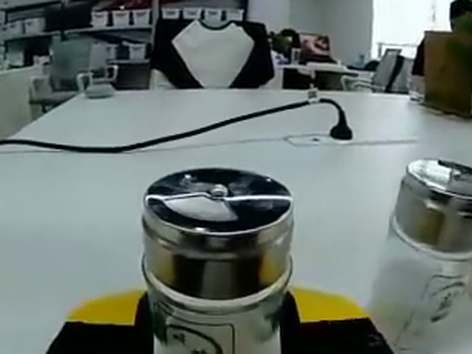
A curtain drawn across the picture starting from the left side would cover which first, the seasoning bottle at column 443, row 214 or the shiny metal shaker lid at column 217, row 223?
the shiny metal shaker lid
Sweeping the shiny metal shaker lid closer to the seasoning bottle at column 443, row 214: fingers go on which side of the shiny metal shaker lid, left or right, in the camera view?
left
